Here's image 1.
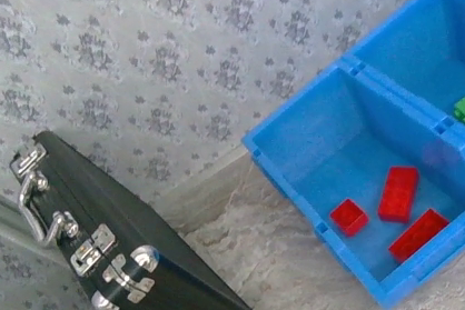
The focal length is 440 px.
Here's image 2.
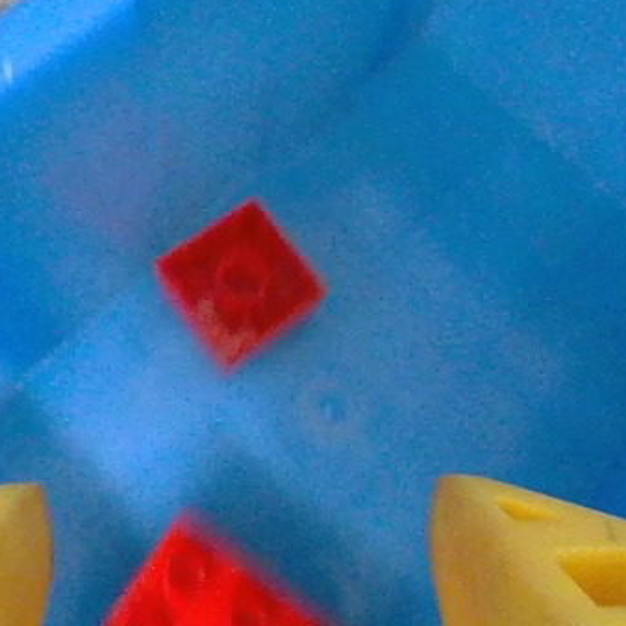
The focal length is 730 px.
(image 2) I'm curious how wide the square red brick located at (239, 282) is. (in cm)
3.2 centimeters.

